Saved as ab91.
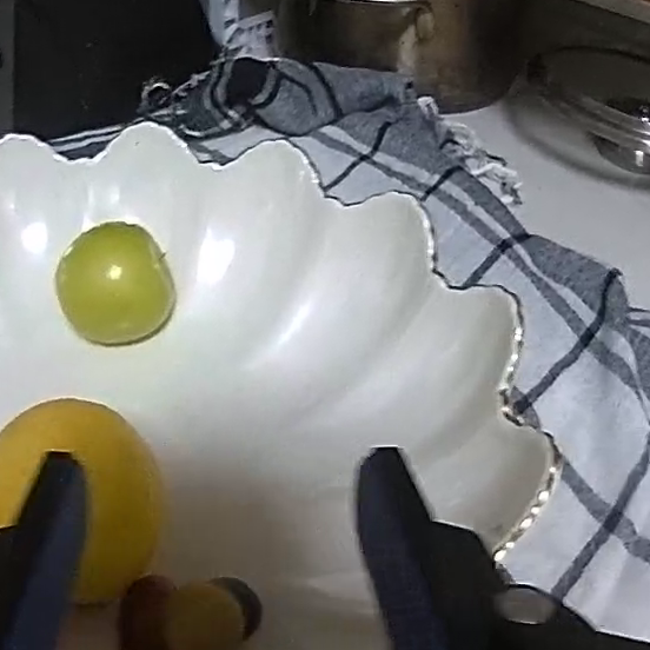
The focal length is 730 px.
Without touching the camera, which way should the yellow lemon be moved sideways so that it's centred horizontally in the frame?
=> right
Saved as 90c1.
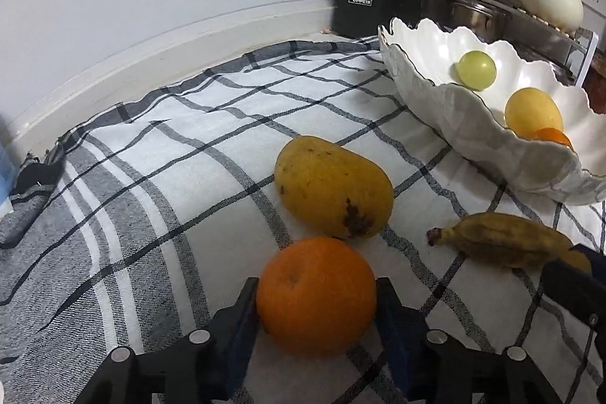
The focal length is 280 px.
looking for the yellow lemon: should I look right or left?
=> right
